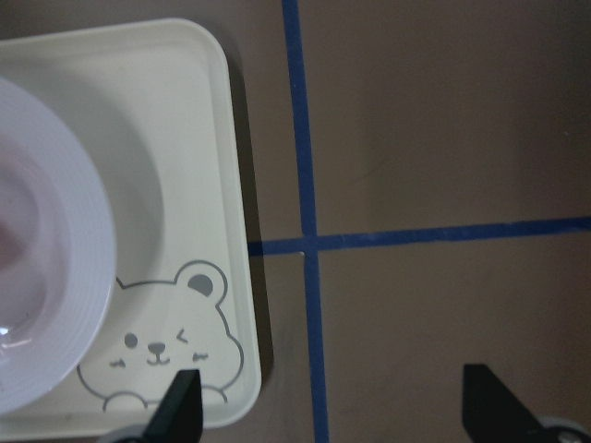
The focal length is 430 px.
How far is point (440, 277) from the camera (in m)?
0.30
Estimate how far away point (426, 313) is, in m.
0.30
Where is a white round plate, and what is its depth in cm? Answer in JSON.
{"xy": [56, 219], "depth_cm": 29.2}
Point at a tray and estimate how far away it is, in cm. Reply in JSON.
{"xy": [140, 89], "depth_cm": 28.6}
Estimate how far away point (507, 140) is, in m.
0.28
